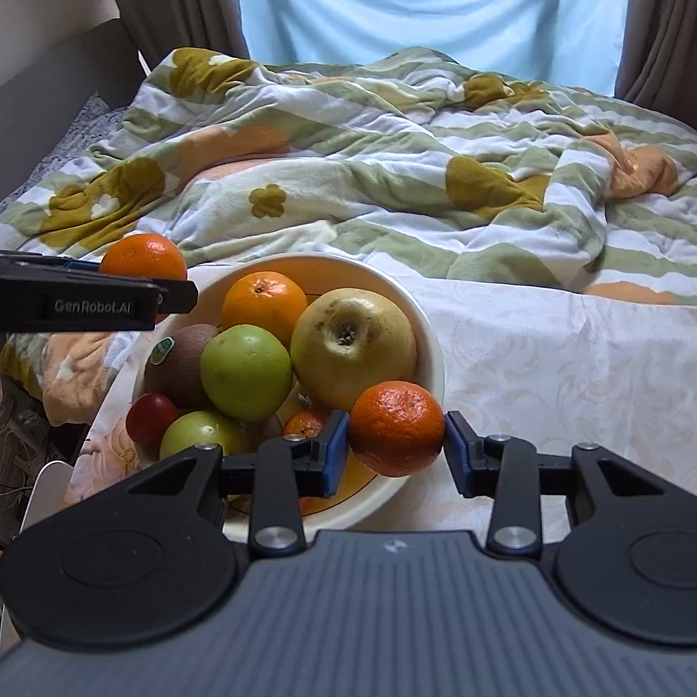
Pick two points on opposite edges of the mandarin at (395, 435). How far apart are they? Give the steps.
Real size ≈ 3.2 cm
Edge pixels: (392, 476), (400, 381)
Apparent size = √((400 - 392)² + (476 - 381)²) = 95 px
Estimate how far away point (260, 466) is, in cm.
8.2
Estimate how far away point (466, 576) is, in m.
0.048
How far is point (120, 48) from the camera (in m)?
0.934
